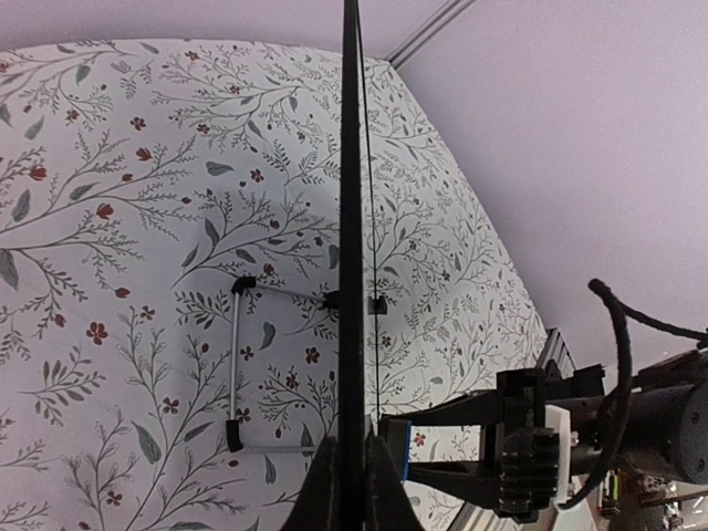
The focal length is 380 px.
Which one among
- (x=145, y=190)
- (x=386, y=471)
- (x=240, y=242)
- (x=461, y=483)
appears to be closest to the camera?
(x=386, y=471)

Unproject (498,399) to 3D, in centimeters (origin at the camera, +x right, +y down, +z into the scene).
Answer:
(8.8, 8.3, 20.3)

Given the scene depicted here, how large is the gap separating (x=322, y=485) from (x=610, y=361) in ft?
2.902

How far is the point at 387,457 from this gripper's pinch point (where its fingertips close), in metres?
0.017

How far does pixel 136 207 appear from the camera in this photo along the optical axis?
0.295 meters

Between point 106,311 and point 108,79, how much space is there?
0.252 meters

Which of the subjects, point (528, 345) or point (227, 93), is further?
point (528, 345)

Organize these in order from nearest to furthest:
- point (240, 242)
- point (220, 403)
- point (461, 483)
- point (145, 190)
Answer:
point (461, 483) → point (220, 403) → point (145, 190) → point (240, 242)

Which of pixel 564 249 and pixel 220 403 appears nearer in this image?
pixel 220 403

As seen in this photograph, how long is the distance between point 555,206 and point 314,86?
20.68 inches

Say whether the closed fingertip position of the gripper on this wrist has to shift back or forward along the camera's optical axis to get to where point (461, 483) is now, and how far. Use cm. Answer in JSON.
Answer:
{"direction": "forward", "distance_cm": 10.0}

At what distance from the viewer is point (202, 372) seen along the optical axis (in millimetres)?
281

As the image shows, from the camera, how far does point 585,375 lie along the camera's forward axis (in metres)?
0.540

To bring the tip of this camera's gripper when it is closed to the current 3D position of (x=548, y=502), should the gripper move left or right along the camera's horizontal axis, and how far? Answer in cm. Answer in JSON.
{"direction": "right", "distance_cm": 8.1}

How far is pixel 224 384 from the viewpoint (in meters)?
0.288

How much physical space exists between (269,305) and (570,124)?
0.655m

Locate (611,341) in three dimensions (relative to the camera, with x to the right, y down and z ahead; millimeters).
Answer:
(578, 179, 687)

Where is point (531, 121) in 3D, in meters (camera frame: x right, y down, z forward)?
(0.367, -0.282, 0.670)

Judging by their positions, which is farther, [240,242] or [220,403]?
[240,242]

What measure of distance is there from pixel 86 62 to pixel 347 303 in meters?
0.419

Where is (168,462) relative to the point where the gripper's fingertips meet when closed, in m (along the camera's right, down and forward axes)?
(-0.136, 0.100, 0.138)

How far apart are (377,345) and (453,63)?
64.4 cm

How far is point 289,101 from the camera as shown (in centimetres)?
48.5

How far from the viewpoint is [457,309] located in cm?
53.9

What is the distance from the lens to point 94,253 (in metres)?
0.256

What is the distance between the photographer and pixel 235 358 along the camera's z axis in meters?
0.303

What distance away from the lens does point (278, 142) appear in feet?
1.441
